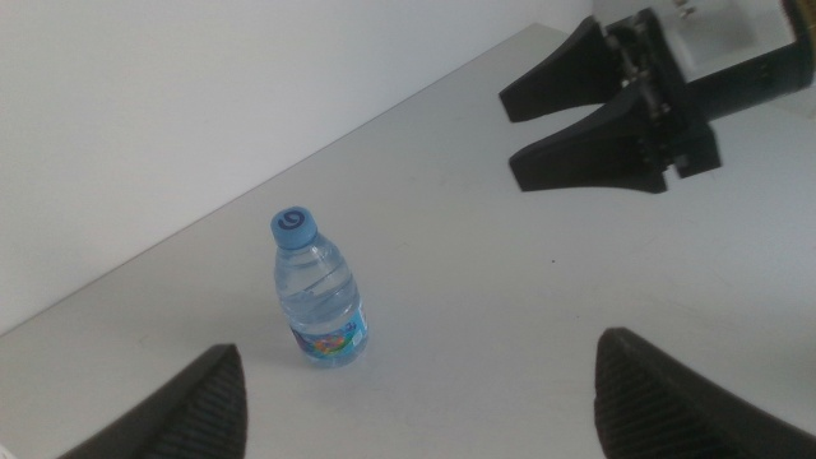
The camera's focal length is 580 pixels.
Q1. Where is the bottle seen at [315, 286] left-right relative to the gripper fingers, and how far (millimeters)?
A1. 75 millimeters to the left

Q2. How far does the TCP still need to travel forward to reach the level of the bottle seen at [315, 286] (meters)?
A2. Approx. 0.304 meters

